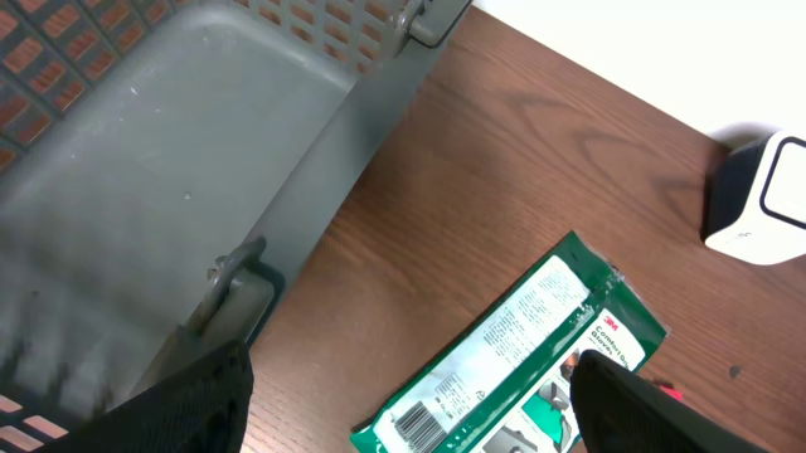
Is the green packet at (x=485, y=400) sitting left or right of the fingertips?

right

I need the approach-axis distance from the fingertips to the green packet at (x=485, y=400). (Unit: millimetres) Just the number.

183

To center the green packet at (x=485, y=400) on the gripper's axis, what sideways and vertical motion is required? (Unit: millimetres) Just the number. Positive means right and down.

69, 222

